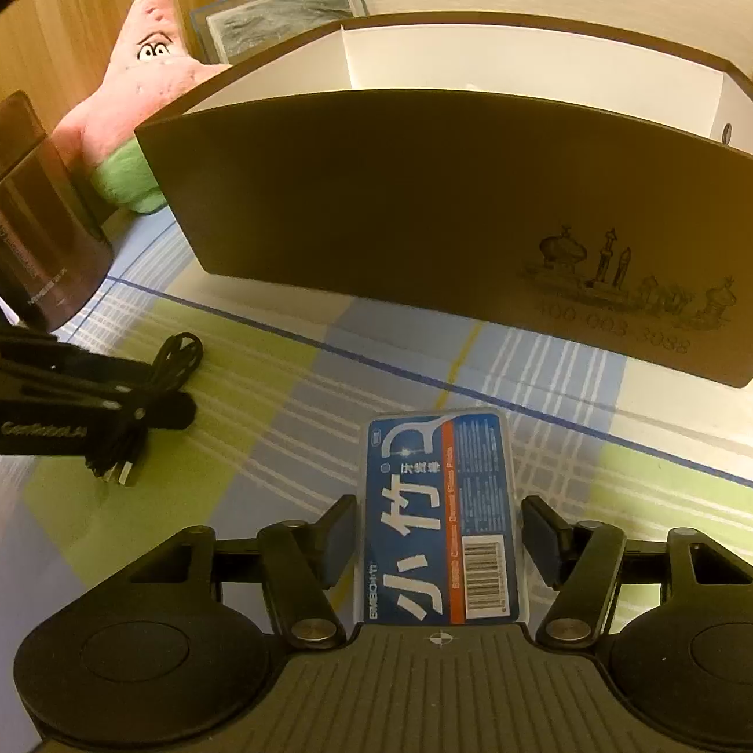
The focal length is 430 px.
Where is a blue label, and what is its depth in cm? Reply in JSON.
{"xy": [439, 555], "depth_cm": 11.6}
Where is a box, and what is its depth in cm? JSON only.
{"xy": [600, 186], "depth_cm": 12.9}
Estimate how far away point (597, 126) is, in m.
0.110
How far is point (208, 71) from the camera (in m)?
0.266
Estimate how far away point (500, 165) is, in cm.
13.6
